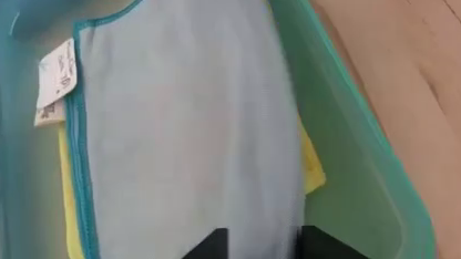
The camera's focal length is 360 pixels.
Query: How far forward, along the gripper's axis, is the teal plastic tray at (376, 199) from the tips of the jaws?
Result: 2.0 inches
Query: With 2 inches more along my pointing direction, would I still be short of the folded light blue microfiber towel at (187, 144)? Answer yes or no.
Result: yes
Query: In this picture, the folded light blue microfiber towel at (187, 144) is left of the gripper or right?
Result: left
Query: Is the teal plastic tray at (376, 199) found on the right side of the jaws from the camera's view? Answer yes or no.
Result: yes
